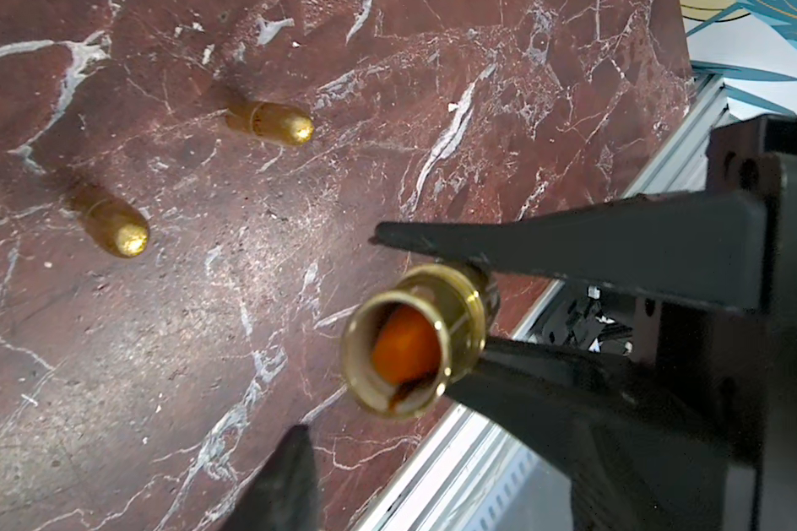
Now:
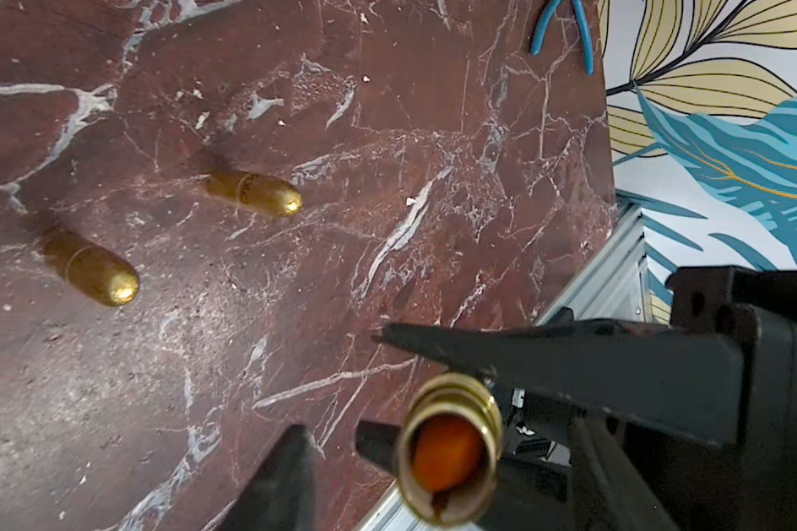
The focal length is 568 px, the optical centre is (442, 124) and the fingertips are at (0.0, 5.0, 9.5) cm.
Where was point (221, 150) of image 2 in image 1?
[235, 82]
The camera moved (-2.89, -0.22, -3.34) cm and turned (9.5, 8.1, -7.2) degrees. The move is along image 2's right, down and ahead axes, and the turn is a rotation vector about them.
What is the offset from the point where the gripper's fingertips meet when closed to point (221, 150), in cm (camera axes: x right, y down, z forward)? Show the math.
In image 1: (235, 82)
Lens distortion: small
Corrected for the turn = (235, 82) rotated by (-9.5, -8.1, 7.2) degrees = (141, 144)
Shift in x = 141 − 221 = -80 px
Pixels from centre = 141 − 442 = -301 px
Depth = (focal length × move right − pixels from centre × move ahead) / shift = (568 × (-2.89) − (-301) × (-3.34)) / (-80) = (-1641.52 − 1005.34) / (-80) = -2646.86 / (-80) = 33.1 cm
Right of the camera = (x − centre x) × depth / focal length = (221 − 442) × 33.1 / 568 = -12.9 cm
Down from the camera = (y − centre y) × depth / focal length = (150 − 124) × 33.1 / 568 = 1.5 cm
From the fingertips = (right, down, depth) − fingertips = (-12.9, 1.5, 33.1) − (0.0, 5.0, 9.5) = (-12.9, -3.5, 23.6) cm
Would the fingertips close on that exact spot? no
